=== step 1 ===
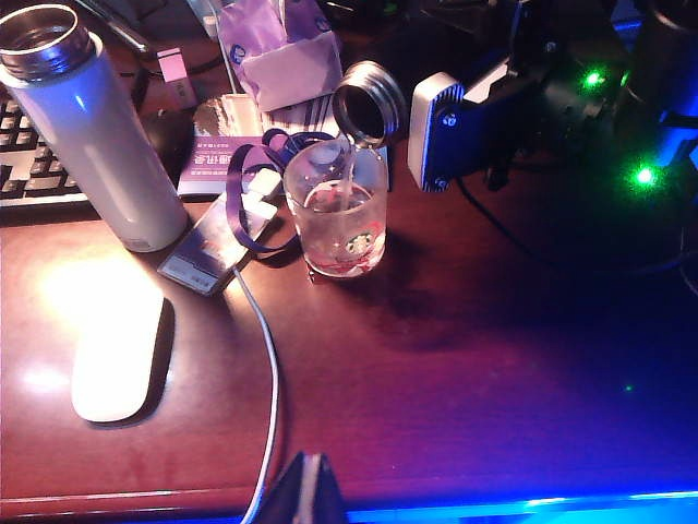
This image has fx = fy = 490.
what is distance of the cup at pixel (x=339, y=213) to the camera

0.349 m

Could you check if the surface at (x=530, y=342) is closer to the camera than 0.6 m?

yes

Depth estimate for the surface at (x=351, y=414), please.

0.359 m

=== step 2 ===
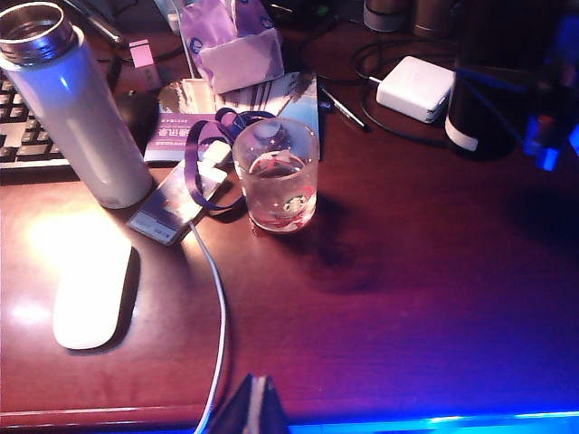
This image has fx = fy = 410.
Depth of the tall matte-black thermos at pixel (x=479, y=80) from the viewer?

0.305 m

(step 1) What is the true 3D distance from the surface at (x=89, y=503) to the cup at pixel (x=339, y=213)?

0.259 m

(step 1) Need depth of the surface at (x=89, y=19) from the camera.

0.638 m

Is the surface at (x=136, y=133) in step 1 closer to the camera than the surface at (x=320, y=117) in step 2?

yes

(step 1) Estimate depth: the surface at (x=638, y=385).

0.363 m

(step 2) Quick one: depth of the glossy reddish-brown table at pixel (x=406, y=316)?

0.372 m

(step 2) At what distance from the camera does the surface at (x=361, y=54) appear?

0.591 m

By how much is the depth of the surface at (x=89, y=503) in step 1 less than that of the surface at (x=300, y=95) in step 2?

0.190 m

